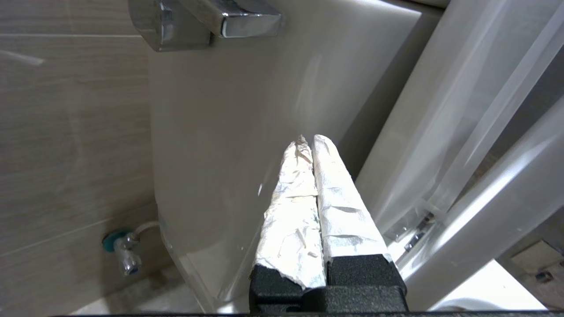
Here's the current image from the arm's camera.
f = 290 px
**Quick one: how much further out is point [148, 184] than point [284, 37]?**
14 inches

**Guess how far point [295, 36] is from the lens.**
4 inches

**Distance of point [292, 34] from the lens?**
4 inches

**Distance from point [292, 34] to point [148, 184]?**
17 inches

